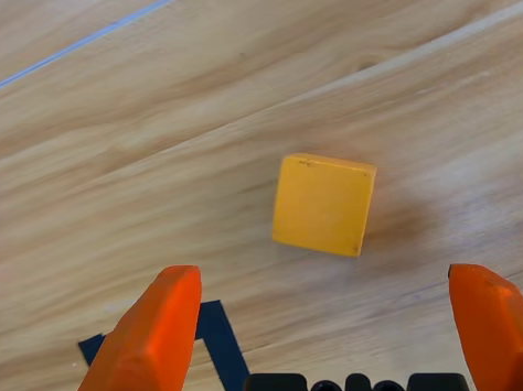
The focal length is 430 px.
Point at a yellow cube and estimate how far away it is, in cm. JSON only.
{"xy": [323, 196], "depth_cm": 18.5}
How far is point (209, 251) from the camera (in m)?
0.242
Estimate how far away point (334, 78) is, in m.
0.210
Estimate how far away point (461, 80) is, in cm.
20.2
